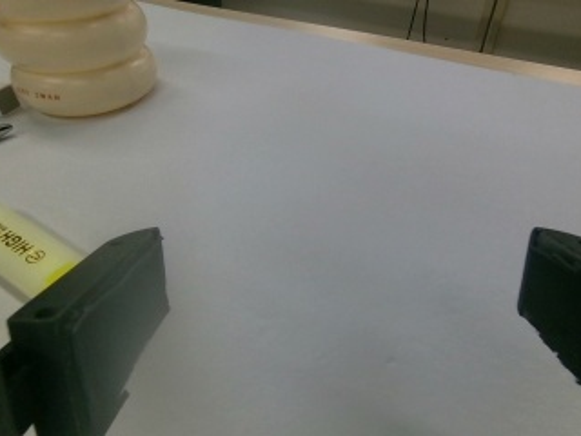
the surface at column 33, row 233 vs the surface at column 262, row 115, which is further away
The surface at column 262, row 115
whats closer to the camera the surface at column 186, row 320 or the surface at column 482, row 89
The surface at column 186, row 320
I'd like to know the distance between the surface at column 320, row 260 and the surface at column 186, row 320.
~6.4 centimeters
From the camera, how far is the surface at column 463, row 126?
~27.4 centimeters
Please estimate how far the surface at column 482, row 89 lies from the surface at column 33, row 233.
~32.4 centimeters
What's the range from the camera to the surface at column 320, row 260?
~18.4 centimeters
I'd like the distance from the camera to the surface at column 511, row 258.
~18.1 centimeters
